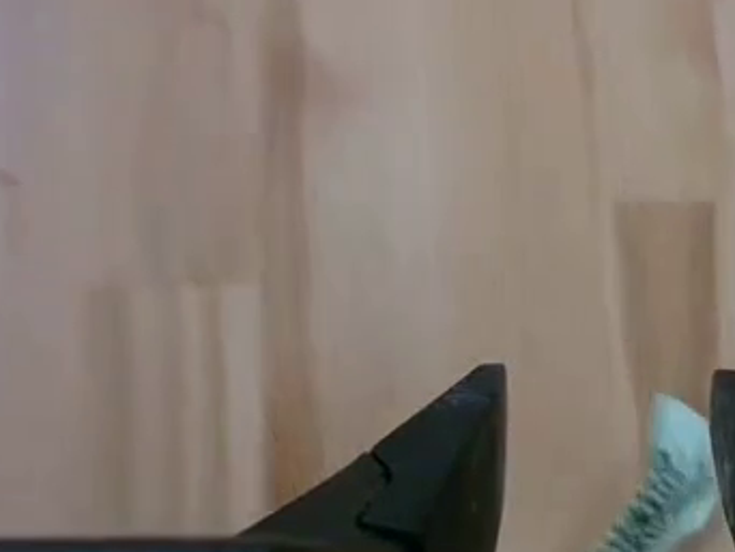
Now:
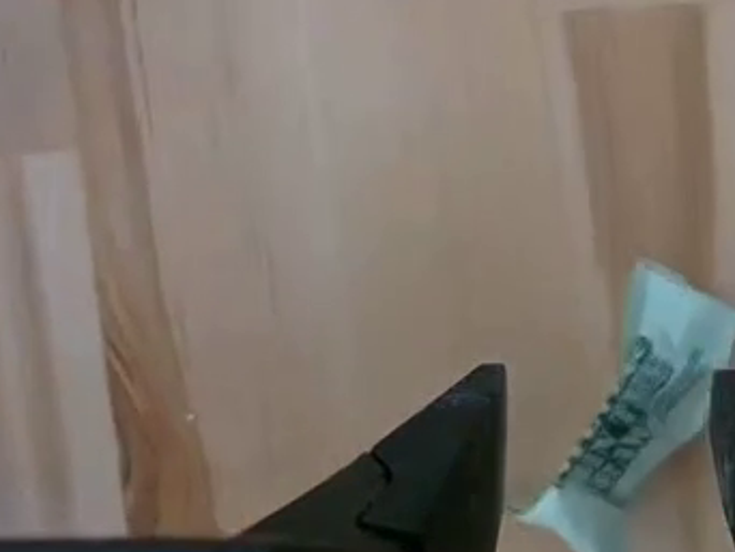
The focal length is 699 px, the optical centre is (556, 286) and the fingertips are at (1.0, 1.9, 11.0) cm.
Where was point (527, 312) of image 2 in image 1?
[576, 429]
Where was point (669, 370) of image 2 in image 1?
[682, 476]
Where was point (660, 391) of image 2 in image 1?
[675, 493]
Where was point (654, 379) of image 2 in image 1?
[671, 483]
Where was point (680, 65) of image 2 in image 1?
[696, 246]
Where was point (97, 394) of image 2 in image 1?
[256, 476]
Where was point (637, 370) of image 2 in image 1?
[658, 475]
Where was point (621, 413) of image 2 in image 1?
[644, 506]
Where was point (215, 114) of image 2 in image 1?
[362, 266]
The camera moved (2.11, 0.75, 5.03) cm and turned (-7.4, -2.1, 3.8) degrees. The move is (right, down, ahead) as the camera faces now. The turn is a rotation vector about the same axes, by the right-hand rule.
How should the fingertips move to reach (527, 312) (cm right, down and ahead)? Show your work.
In image 1: (576, 429)
Lens distortion: small
With the camera's turn undone = (576, 429) rotated by (7.4, 2.1, -3.8) degrees = (607, 335)
Disparity in x = 607 − 527 = 80 px
Pixels from centre = 607 − 556 = 51 px
Depth = (focal length × move right − pixels from centre × move ahead) ÷ disparity = (699 × 2.11 − 51 × 5.03) ÷ 80 = (1474.89 − 256.53) ÷ 80 = 1218.36 ÷ 80 = 15.2 cm
Right of the camera = (x − centre x) × depth ÷ focal length = (527 − 556) × 15.2 ÷ 699 = -0.6 cm
Down from the camera = (y − centre y) × depth ÷ focal length = (312 − 286) × 15.2 ÷ 699 = 0.6 cm
Offset = (right, down, depth) − fingertips = (-0.6, 0.6, 15.2) − (1.0, 1.9, 11.0) = (-1.6, -1.3, 4.2) cm
Between the fingers? no
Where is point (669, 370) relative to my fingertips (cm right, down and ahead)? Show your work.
In image 1: (682, 476)
Lens distortion: small
With the camera's turn undone = (682, 476) rotated by (7.4, 2.1, -3.8) degrees = (714, 374)
Disparity in x = 714 − 669 = 45 px
Pixels from centre = 714 − 556 = 158 px
Depth = (focal length × move right − pixels from centre × move ahead) ÷ disparity = (699 × 2.11 − 158 × 5.03) ÷ 45 = (1474.89 − 794.74) ÷ 45 = 680.15 ÷ 45 = 15.1 cm
Right of the camera = (x − centre x) × depth ÷ focal length = (669 − 556) × 15.1 ÷ 699 = 2.4 cm
Down from the camera = (y − centre y) × depth ÷ focal length = (370 − 286) × 15.1 ÷ 699 = 1.8 cm
Offset = (right, down, depth) − fingertips = (2.4, 1.8, 15.1) − (1.0, 1.9, 11.0) = (1.4, -0.1, 4.1) cm
Between the fingers? no
